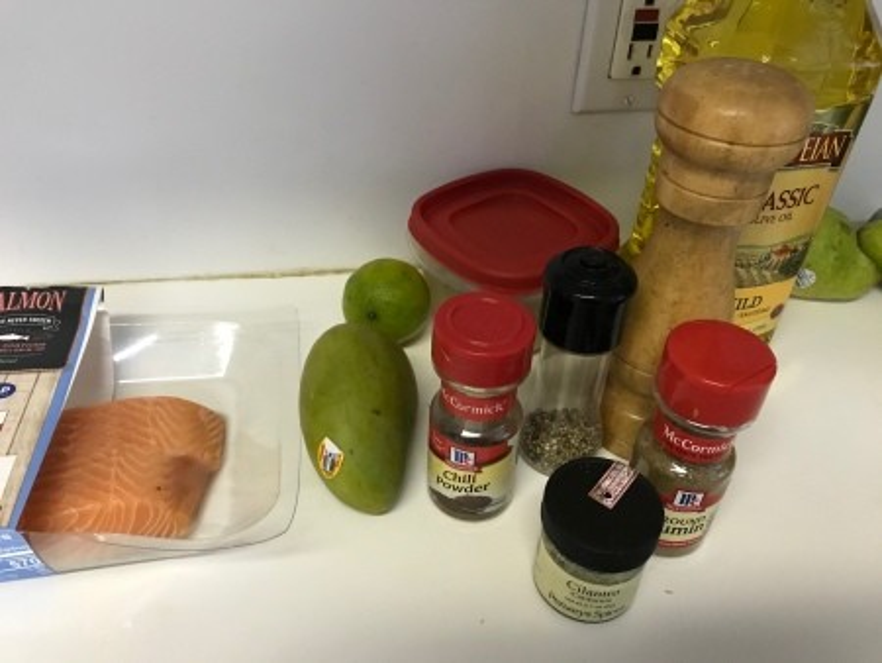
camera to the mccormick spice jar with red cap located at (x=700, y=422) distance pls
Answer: 19.5 in
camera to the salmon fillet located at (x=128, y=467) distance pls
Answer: 21.2 in
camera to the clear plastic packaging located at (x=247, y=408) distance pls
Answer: 23.8 in
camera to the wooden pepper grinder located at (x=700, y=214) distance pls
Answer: 19.2 in
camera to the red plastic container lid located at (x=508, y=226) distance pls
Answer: 25.7 in
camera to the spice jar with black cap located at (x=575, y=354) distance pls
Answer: 20.8 in
